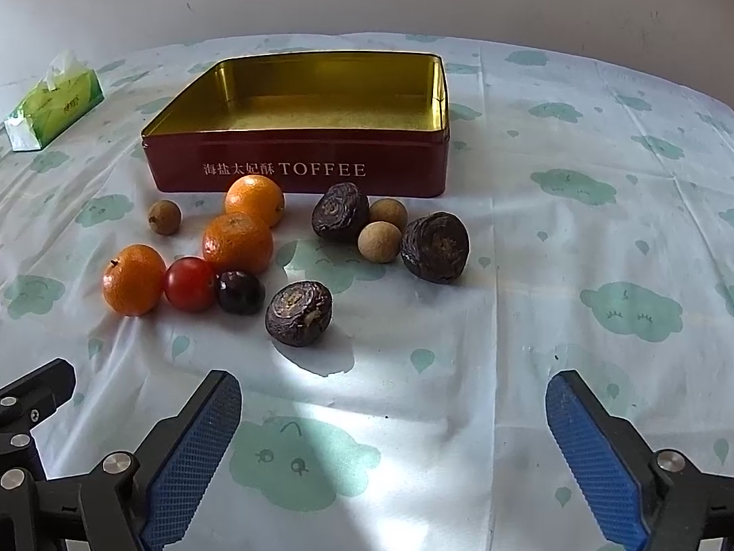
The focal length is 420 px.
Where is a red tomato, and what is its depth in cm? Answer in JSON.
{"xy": [189, 282], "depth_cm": 20.7}
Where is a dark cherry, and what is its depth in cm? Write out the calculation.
Position in the image: (239, 292)
Opposite edges: (239, 271), (239, 315)
Size in the image = 315 - 271 = 44 px
True size ≈ 2.3 cm
Depth = focal length × true size / size in the image = 420 × 2.3 / 44 = 22.0 cm
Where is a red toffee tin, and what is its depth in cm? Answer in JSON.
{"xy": [298, 169], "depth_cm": 28.3}
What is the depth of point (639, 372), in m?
0.191
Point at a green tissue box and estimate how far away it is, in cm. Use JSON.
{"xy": [53, 108], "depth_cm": 38.2}
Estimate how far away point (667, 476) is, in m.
0.062
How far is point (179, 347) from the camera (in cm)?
20.1
